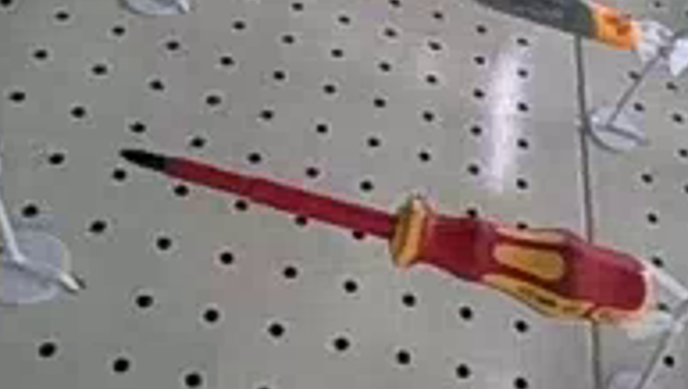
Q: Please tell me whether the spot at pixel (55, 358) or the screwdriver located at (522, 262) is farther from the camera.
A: the spot at pixel (55, 358)
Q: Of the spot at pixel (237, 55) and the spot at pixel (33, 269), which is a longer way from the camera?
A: the spot at pixel (237, 55)
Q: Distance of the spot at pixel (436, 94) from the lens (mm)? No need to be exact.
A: 456 mm
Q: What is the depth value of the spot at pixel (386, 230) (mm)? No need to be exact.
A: 286 mm
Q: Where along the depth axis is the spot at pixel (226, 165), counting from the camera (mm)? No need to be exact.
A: 394 mm
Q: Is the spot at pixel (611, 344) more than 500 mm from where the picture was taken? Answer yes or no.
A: no
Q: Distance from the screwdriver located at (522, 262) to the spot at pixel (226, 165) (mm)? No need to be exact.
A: 172 mm
